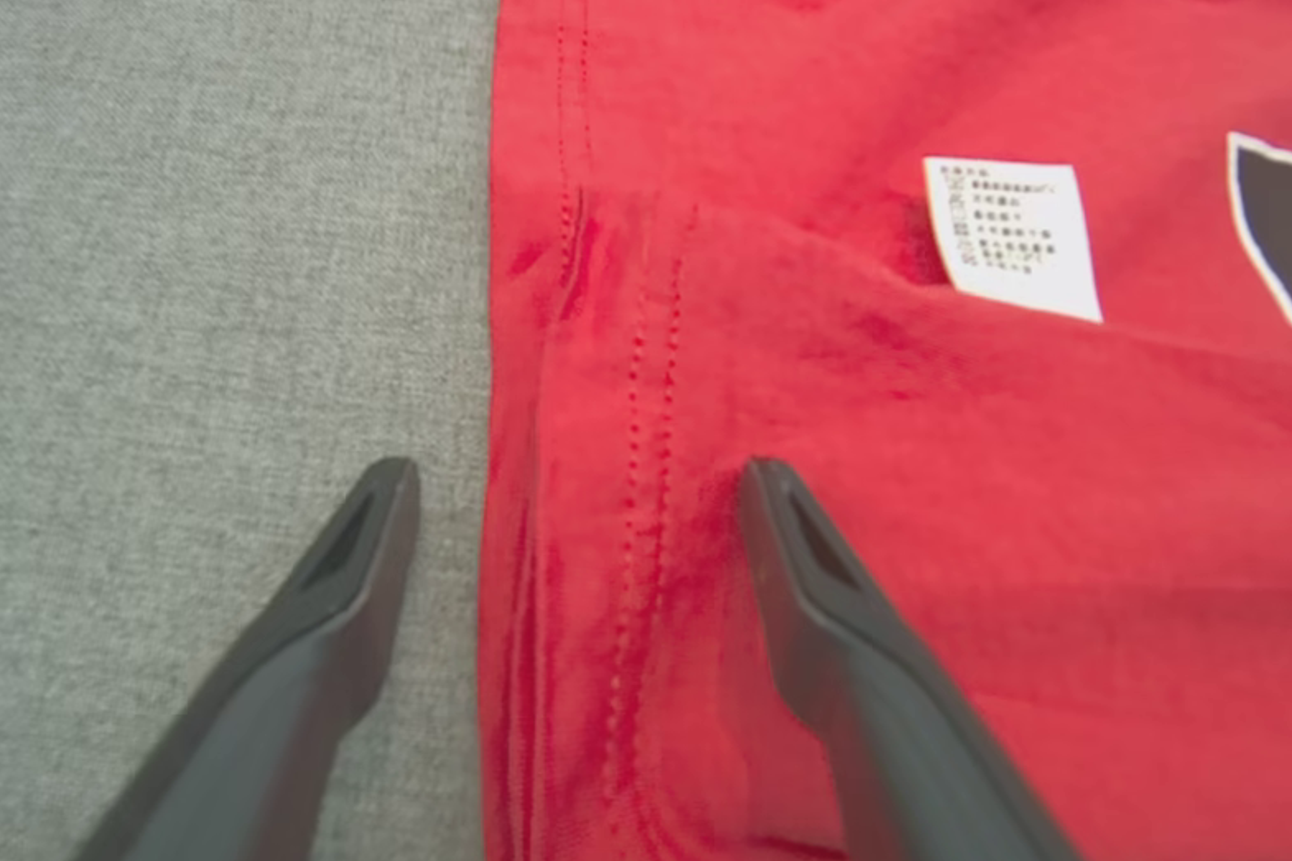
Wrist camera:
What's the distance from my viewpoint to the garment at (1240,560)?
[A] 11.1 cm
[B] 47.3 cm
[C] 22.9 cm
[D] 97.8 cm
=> A
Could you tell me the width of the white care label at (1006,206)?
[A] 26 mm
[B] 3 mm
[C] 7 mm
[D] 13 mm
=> A
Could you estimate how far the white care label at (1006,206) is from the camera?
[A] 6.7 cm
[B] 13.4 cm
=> B
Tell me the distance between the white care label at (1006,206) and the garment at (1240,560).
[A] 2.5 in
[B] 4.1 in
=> A
